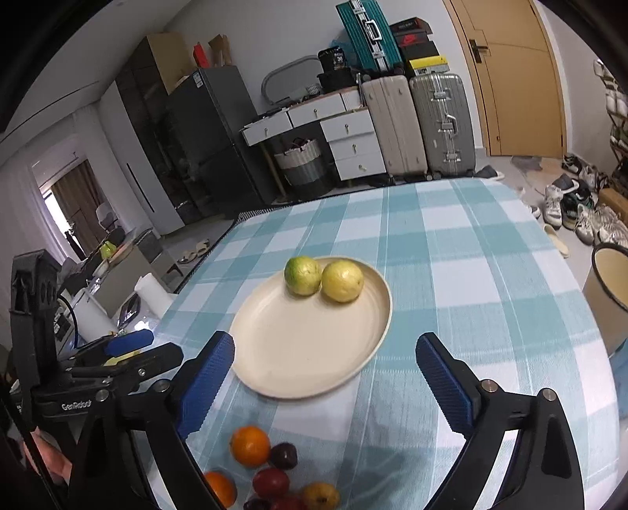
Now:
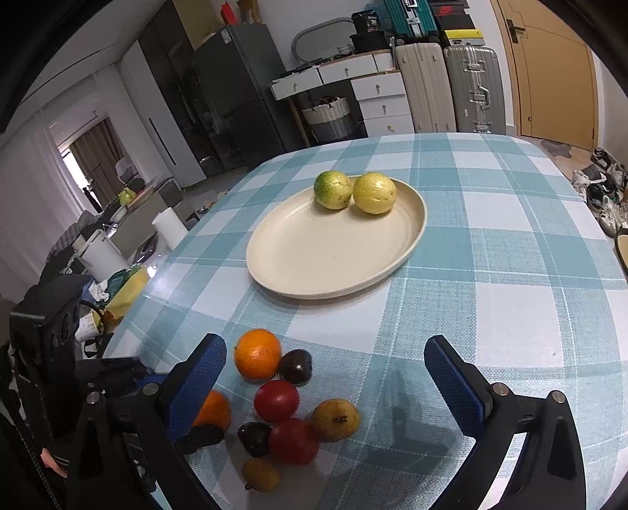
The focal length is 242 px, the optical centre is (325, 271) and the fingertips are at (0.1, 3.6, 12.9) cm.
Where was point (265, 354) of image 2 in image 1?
[257, 446]
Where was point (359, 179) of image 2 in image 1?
[327, 269]
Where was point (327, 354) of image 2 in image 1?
[308, 445]
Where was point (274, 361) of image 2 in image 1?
[265, 452]
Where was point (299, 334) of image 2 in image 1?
[282, 426]
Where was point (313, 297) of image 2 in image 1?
[290, 396]
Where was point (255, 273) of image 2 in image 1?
[237, 367]
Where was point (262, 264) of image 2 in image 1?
[242, 357]
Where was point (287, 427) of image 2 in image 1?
[283, 503]
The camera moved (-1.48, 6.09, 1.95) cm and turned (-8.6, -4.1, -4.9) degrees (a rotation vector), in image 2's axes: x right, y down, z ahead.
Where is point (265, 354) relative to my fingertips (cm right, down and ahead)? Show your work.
In image 1: (257, 446)
Lens distortion: too large to triangulate
Estimated depth ≈ 16.5 cm
Right of the camera ≈ -4.4 cm
Down from the camera ≈ 6.0 cm
From the fingertips = (right, down, depth) − fingertips = (-4.4, 6.0, 16.5) − (0.1, 3.6, 12.9) = (-4.5, 2.4, 3.6) cm
Between the fingers? no
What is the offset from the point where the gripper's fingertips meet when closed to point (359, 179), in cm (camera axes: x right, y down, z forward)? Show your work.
In image 1: (327, 269)
Lens distortion: too large to triangulate
Estimated depth ≈ 25.9 cm
Right of the camera ≈ 3.9 cm
Down from the camera ≈ -10.4 cm
From the fingertips = (right, down, depth) − fingertips = (3.9, -10.4, 25.9) − (0.1, 3.6, 12.9) = (3.8, -14.0, 13.0) cm
Between the fingers? no
